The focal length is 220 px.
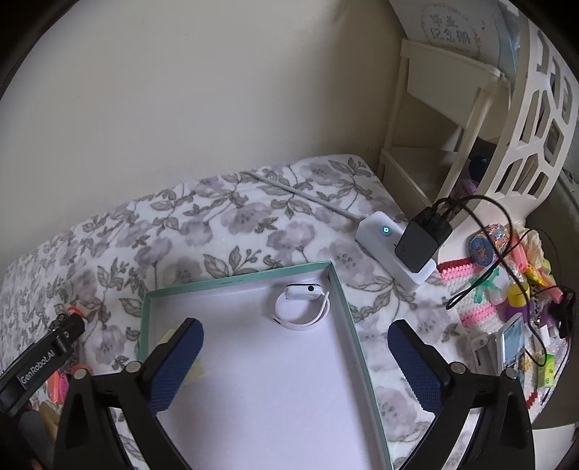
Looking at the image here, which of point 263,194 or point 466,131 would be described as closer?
point 466,131

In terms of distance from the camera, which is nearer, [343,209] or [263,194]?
[343,209]

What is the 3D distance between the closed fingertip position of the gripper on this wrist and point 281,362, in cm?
11.3

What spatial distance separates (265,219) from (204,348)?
195mm

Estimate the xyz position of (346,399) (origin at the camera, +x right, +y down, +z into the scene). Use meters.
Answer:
(0.054, 0.148, 0.189)

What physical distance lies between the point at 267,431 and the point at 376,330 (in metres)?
0.16

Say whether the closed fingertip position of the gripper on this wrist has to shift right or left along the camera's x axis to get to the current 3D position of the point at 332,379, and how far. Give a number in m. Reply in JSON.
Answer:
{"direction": "right", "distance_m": 0.039}

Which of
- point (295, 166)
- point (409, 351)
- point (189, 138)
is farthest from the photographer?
point (295, 166)

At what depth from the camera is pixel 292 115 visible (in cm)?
35.5

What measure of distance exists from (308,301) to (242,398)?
0.13m

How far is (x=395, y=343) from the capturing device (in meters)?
0.09

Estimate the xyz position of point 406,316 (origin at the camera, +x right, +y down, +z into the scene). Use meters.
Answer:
(0.137, 0.075, 0.239)

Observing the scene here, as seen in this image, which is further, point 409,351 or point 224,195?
point 224,195

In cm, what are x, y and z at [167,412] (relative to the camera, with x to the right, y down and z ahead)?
(-14.0, 17.5, 17.1)

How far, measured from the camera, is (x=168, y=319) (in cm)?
23.4

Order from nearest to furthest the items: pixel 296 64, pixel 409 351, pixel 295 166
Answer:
pixel 409 351, pixel 296 64, pixel 295 166

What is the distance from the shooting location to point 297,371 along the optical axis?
0.21 meters

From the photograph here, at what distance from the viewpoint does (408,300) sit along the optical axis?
251 mm

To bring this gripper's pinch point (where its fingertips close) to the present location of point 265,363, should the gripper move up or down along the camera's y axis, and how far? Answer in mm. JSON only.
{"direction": "down", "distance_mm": 77}

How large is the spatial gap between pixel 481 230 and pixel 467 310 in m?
0.14

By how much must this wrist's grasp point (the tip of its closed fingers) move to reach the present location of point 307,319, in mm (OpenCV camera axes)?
(14, 35, 110)

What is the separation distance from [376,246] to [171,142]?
38.6cm

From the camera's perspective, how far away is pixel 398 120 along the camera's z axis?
0.38 m

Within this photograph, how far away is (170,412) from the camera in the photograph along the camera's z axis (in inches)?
6.76

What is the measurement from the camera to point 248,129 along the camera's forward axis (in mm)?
355

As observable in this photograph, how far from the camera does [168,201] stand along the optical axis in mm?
355

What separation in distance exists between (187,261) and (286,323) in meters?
0.16
